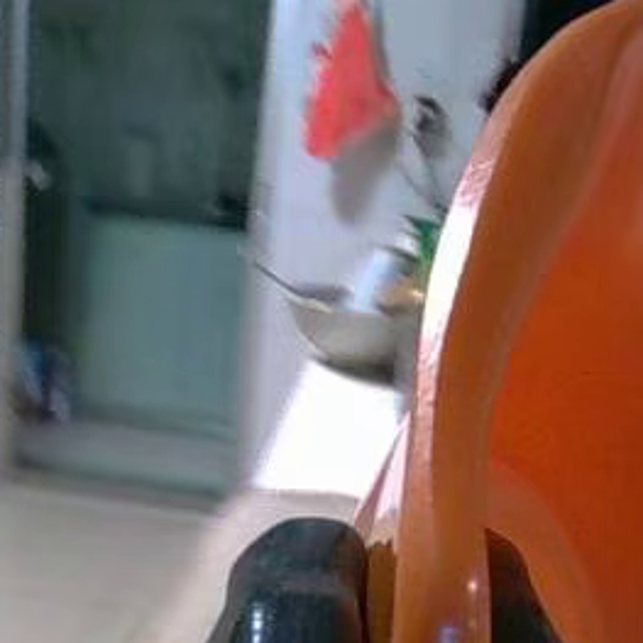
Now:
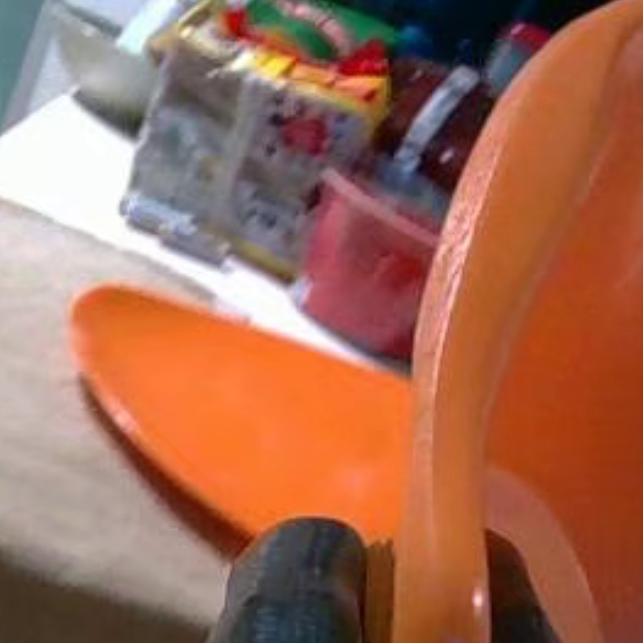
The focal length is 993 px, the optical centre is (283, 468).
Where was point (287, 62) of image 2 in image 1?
hidden
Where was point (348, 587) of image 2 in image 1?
on the gripper
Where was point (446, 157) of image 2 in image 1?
out of view
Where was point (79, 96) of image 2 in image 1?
[326, 360]
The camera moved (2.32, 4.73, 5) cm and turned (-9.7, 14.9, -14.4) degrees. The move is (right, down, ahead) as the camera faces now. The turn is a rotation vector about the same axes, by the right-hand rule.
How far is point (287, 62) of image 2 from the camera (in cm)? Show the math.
Same point in image 1: hidden, so can't triangulate
Depth ≈ 68.0 cm
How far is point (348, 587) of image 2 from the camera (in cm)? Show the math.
Same point in image 1: it moves with the camera, so can't triangulate
Depth ≈ 8.1 cm
